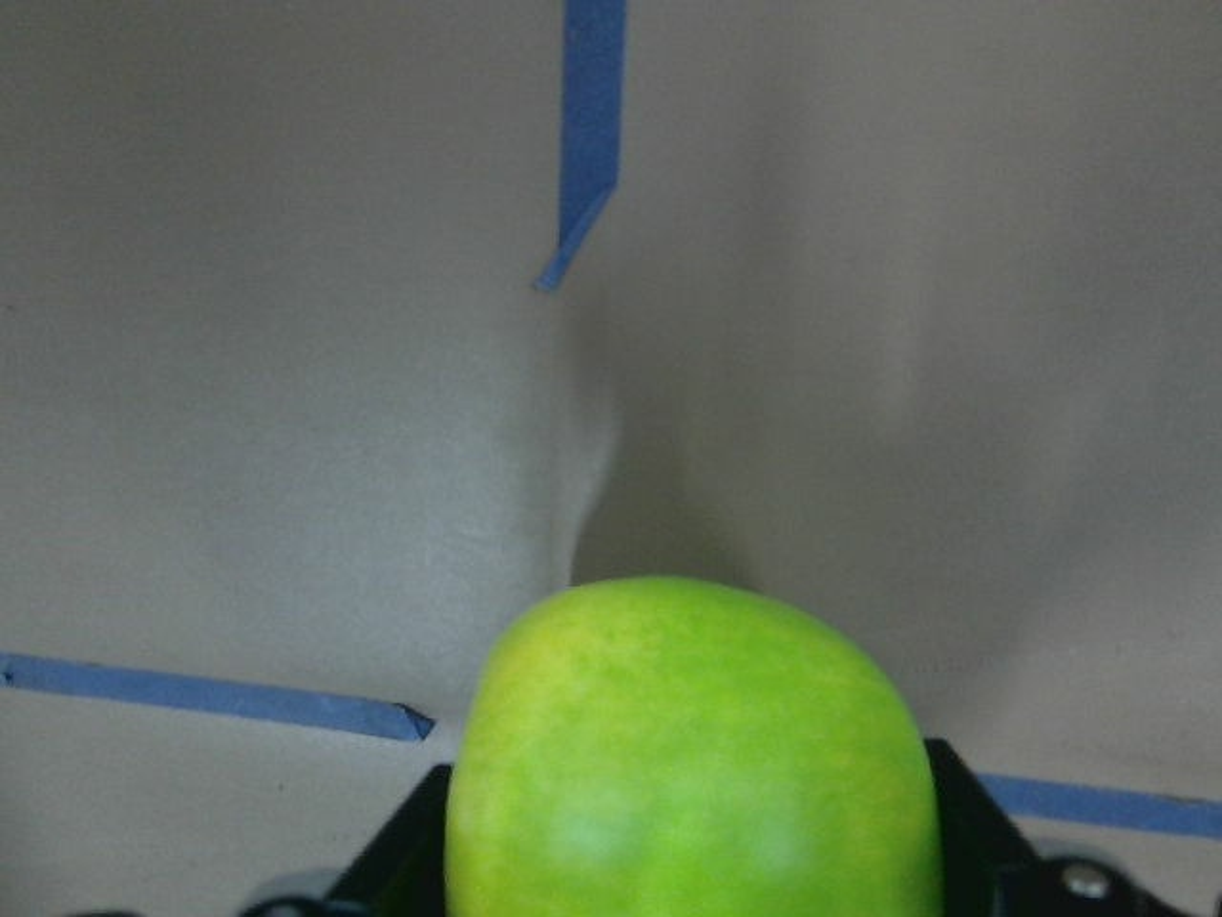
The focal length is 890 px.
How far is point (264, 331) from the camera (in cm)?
16.8
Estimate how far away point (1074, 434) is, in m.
0.154
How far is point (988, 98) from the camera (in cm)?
13.7
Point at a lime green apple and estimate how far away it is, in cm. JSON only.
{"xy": [684, 749], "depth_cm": 13.8}
